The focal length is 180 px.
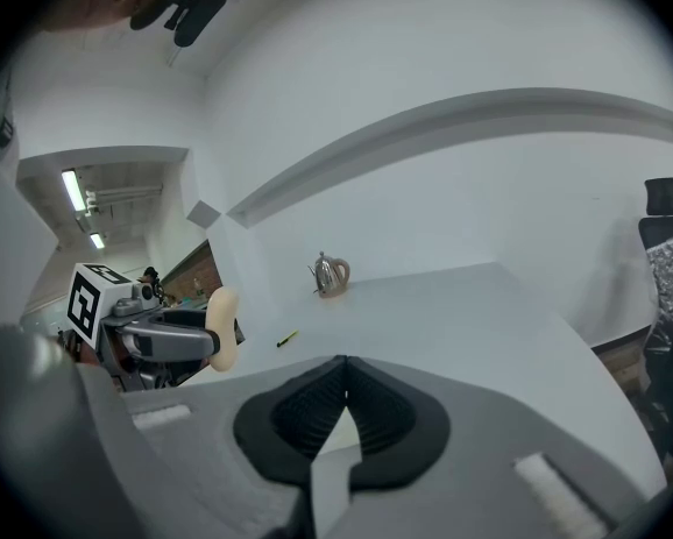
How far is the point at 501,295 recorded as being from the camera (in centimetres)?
40.0

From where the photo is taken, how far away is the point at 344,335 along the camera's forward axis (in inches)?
19.48

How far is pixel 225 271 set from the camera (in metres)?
1.39

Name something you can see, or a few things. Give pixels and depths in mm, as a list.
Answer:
- steel kettle (331, 275): 890 mm
- soap (221, 326): 154 mm

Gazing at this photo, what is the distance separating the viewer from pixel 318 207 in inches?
39.10

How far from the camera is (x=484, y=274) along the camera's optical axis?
567 millimetres

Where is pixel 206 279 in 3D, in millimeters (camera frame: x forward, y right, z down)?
(2155, -1787, 141)

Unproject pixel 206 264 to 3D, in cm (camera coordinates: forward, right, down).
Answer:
(203.3, -168.4, -6.2)

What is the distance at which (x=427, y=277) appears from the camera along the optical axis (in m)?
0.74

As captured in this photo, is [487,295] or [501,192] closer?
[487,295]

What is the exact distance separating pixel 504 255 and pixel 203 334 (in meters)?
1.01

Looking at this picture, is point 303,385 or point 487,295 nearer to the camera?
point 303,385

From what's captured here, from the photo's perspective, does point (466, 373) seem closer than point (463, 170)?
Yes

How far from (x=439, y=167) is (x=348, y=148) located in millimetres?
439

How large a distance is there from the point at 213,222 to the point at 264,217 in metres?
0.51

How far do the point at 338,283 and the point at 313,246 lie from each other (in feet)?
1.07

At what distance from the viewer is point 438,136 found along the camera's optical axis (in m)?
0.60

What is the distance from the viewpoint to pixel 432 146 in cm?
62.9
